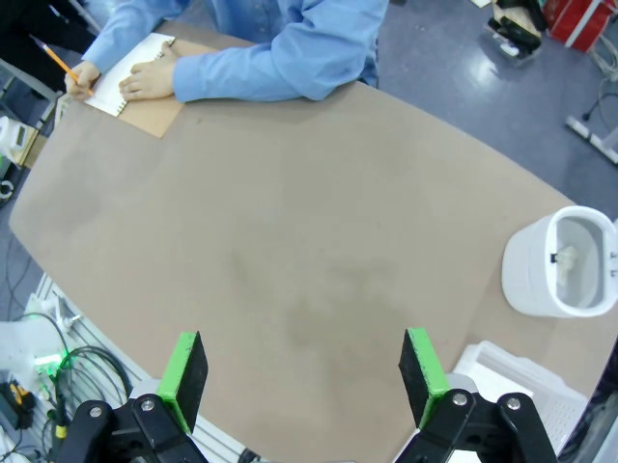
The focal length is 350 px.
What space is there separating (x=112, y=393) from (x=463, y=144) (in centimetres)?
86.3

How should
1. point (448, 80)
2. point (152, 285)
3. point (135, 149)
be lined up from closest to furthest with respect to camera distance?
1. point (152, 285)
2. point (135, 149)
3. point (448, 80)

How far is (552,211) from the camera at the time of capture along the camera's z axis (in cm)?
47.4

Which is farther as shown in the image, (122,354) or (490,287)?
(122,354)

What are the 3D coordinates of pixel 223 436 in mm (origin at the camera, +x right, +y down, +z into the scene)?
(-159, 362, 560)

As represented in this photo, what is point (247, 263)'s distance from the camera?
1.700ft

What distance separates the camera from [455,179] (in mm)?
503

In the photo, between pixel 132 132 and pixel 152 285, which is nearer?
pixel 152 285

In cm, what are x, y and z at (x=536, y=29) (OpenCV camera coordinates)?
(131.4, -122.2, 146.3)

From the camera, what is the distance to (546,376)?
36.7 cm

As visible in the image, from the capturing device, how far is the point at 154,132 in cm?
58.4

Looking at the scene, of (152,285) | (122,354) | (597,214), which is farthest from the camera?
(122,354)

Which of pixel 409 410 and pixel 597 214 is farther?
pixel 409 410

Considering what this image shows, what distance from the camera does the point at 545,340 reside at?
1.444 ft

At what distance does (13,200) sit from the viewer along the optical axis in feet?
5.290

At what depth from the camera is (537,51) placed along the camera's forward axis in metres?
1.403

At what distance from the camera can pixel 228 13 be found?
61.1cm

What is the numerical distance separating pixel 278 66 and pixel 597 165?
5.716 feet

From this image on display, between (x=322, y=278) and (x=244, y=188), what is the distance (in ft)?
0.607

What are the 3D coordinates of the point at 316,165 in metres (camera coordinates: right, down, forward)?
(0.009, -0.114, 0.533)

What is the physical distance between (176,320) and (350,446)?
1.077 feet

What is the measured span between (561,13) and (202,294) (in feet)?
7.230

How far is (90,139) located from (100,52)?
0.199m
